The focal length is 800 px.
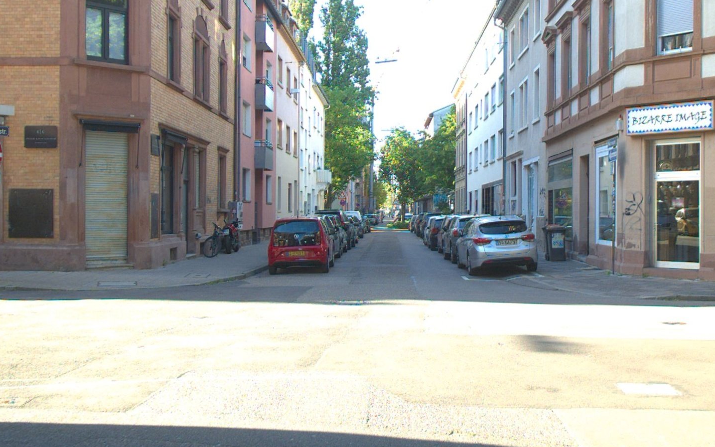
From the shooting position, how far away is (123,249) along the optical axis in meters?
20.5

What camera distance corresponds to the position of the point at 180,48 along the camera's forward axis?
2366 centimetres

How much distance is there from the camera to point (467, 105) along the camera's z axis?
5985 centimetres

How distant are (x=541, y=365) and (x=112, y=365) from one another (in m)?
4.41

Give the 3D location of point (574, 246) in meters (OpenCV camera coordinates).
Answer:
(6.86, 0.70, 25.08)

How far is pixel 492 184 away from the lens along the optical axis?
149 feet

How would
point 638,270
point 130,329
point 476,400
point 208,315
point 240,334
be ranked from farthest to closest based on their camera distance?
point 638,270, point 208,315, point 130,329, point 240,334, point 476,400

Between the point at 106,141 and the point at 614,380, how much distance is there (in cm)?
1573

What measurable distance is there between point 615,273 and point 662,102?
4.08 m

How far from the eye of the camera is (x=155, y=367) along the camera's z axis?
831cm

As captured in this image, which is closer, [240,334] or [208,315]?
[240,334]

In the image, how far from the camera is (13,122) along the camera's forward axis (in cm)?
1959

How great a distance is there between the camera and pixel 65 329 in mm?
11127

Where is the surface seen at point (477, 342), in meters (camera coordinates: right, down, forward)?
(1.42, 1.34, 9.45)

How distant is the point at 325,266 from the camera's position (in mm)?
21708

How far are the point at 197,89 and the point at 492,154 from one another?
23510mm

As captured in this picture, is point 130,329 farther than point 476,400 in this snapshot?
Yes

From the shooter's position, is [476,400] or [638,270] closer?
[476,400]

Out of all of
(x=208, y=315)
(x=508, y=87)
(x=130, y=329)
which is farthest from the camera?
(x=508, y=87)

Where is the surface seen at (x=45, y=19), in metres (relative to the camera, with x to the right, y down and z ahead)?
(-7.34, -4.59, 19.46)

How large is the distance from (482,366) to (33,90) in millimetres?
15223

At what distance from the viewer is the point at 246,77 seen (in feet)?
113

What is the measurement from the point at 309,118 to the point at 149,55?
40.2m
